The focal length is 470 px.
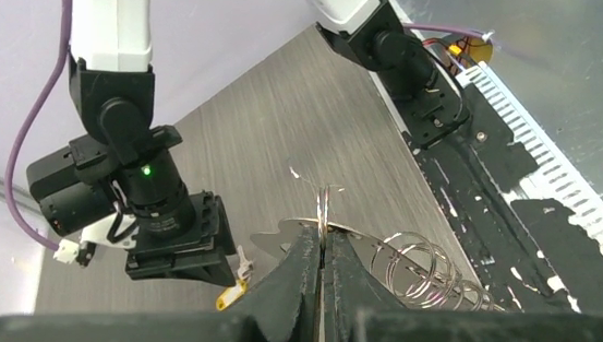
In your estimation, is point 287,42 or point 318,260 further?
point 287,42

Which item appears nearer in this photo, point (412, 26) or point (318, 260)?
point (318, 260)

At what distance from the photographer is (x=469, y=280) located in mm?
434

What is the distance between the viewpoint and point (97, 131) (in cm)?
38.6

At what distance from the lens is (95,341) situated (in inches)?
1.34

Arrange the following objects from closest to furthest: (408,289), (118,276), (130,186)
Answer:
(130,186), (408,289), (118,276)

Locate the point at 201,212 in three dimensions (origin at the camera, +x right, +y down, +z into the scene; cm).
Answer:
(-10.6, 4.4, 50.6)

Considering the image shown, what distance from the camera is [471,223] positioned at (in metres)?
0.462

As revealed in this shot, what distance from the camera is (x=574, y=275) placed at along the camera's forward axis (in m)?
0.382

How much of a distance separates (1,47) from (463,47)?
2.309 ft

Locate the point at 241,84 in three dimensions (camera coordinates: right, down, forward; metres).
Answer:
(-0.104, -0.151, 0.840)

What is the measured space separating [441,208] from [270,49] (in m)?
0.483

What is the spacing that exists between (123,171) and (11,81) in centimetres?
53.9

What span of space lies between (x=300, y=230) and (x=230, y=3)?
42.3 centimetres

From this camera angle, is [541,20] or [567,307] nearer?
[567,307]

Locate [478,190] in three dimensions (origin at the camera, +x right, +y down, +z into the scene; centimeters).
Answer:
(18.3, 2.0, 47.6)

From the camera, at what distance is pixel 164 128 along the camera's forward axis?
1.422 feet

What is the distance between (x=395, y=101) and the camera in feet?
1.949

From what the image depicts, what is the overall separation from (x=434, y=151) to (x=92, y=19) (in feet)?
1.196

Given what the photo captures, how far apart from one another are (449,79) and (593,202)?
0.229m

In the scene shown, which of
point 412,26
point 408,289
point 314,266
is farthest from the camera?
point 412,26

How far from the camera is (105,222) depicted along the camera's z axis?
1.641 feet

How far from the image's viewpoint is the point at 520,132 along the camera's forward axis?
0.482 m
